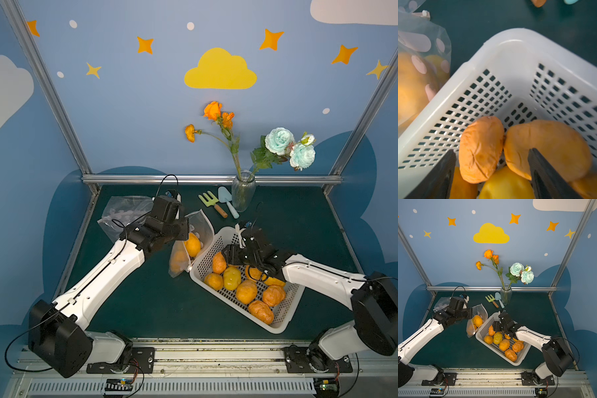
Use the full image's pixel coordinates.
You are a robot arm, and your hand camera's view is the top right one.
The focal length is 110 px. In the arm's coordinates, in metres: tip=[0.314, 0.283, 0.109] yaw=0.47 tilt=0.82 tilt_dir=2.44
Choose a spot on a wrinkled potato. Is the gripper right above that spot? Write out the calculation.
Wrinkled potato: pixel (480, 150)
Where the gripper would land: (504, 149)
Offset right in the image: about -0.021 m
Offset up in the image: about 0.001 m
Image right, in the arm's axes = (cos(yaw), sin(yaw)) = (cos(0.47), sin(0.47)) = (0.892, 0.453)
Image up, in the arm's axes = (-sin(yaw), cos(yaw)) = (-0.453, 0.892)
Move = offset right * image right + offset up * image up = -0.021 * (0.892, 0.453) + 0.001 * (-0.453, 0.892) = (-0.019, -0.009) m
Target = tip + move = (0.314, 0.283) + (-0.019, -0.009) = (0.295, 0.274) m
Distance to move = sqrt((-0.019)^2 + (-0.009)^2) = 0.021 m
Lined up (within 0.02 m)? 0.021 >= 0.02, so no
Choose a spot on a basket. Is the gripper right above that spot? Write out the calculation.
Basket: pixel (511, 49)
Where the gripper would land: (504, 149)
Offset right in the image: about 0.022 m
Offset up in the image: about 0.096 m
Image right, in the arm's axes = (cos(yaw), sin(yaw)) = (cos(0.47), sin(0.47)) = (0.892, 0.453)
Image up, in the arm's axes = (-sin(yaw), cos(yaw)) = (-0.453, 0.892)
Move = offset right * image right + offset up * image up = 0.022 * (0.892, 0.453) + 0.096 * (-0.453, 0.892) = (-0.024, 0.096) m
Target = tip + move = (0.314, 0.283) + (-0.024, 0.096) = (0.290, 0.379) m
Distance to move = sqrt((-0.024)^2 + 0.096^2) = 0.099 m
Lined up (within 0.02 m)? 0.099 >= 0.02, so no
